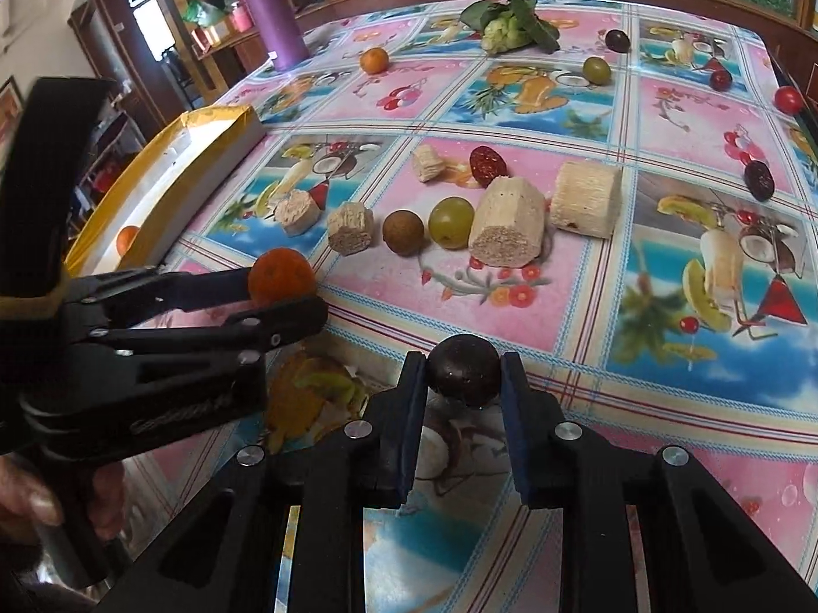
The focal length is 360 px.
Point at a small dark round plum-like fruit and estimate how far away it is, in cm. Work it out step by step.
Position in the image: (463, 370)
Edge pixels: (452, 399), (479, 337)
Size in pixels = √((479 - 452)² + (399 - 337)²) = 68 px
Real size ≈ 2.3 cm
Distance from the camera = focal length · real size / size in pixels = 360 · 2.3 / 68 = 12.2 cm
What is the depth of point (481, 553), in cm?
9.6
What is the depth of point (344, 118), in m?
0.288
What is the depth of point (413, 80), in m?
0.311
